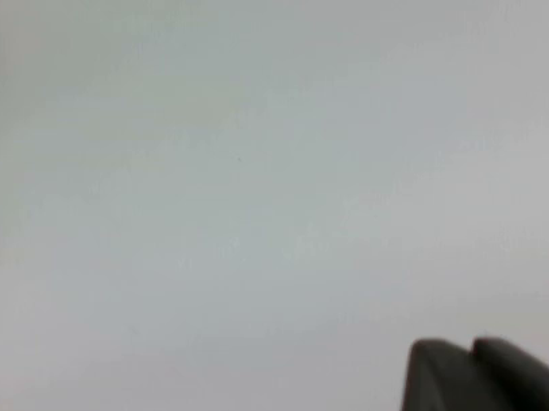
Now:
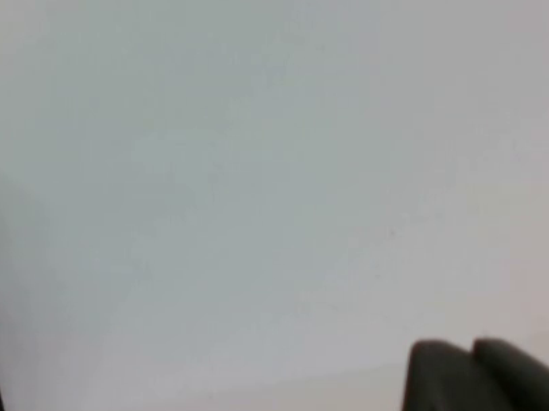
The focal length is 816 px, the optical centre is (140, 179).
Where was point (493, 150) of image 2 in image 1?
out of view
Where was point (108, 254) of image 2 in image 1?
out of view
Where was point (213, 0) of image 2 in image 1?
out of view
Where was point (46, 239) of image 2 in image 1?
out of view
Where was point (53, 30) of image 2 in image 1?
out of view
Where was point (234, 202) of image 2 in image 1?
out of view
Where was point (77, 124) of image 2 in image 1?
out of view
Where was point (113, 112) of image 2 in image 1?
out of view
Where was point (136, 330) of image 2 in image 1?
out of view
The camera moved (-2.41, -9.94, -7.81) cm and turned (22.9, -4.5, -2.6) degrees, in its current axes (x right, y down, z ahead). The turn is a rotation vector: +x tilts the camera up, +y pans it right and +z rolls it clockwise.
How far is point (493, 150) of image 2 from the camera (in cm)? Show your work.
In image 1: out of view, so can't triangulate
Depth: about 63.7 cm
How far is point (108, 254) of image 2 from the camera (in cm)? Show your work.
In image 1: out of view, so can't triangulate
Depth: about 64.3 cm
